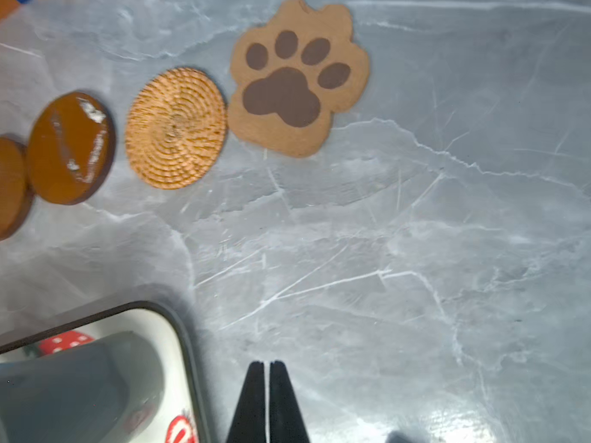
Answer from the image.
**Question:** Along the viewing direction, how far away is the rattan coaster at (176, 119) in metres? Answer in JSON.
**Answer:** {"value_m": 0.265}

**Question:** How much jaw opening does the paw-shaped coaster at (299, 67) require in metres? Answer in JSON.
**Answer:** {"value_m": 0.116}

